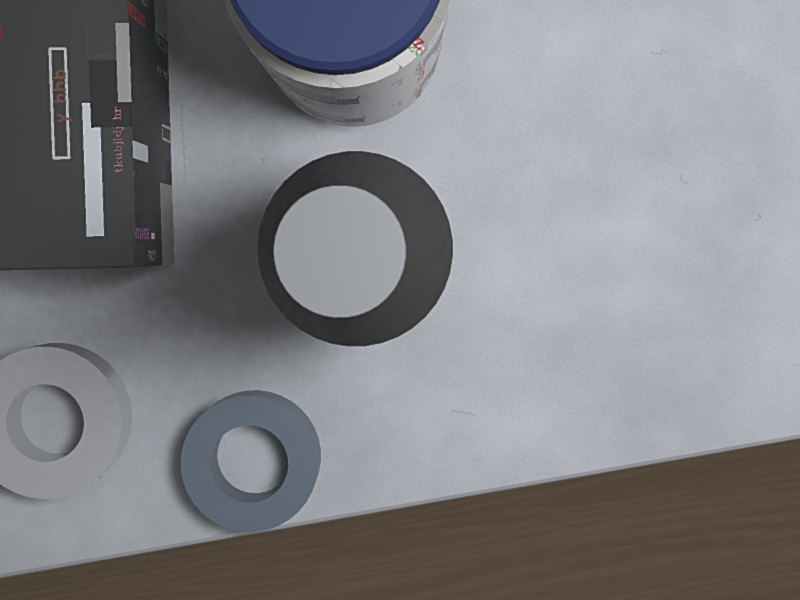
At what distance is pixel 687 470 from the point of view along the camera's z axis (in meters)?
1.31

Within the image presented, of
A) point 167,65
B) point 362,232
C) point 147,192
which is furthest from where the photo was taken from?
point 167,65

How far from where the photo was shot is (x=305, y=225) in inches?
10.62

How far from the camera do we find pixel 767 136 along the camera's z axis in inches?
19.63

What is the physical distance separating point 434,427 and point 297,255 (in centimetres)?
24.6

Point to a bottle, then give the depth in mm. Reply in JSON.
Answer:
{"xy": [355, 248], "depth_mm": 270}

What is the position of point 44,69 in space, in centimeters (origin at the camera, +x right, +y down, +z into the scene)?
(-12.7, -8.2, 42.4)

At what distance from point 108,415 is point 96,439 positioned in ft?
0.04

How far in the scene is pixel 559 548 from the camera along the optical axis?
4.327 feet

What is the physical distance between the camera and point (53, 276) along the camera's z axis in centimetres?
50.2

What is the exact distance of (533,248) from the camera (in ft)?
1.64

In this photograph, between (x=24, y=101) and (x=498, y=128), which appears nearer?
(x=24, y=101)

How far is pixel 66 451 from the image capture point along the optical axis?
0.51 meters

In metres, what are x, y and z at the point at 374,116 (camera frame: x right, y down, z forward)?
(-0.010, -0.072, 0.465)

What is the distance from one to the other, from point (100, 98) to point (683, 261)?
0.25 m

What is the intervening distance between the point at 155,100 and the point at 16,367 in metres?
0.12

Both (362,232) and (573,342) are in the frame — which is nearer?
(362,232)

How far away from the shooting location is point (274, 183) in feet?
1.64
